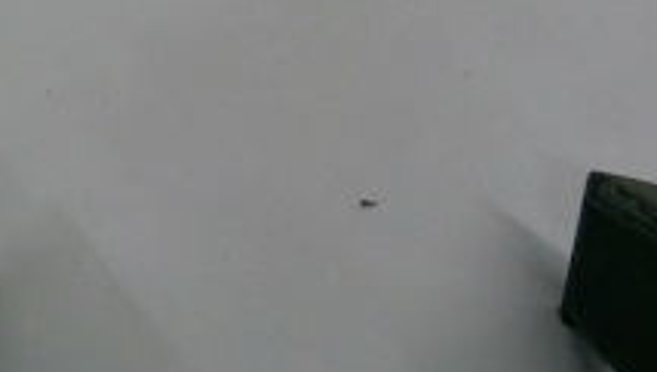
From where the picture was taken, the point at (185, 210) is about 10.3 centimetres away.
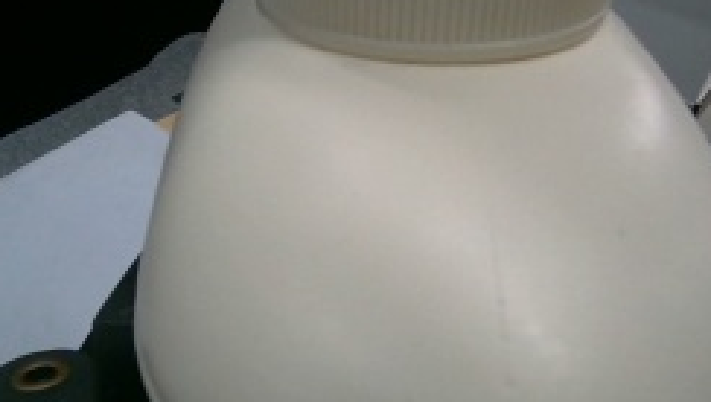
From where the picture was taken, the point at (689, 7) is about 138.8 centimetres away.
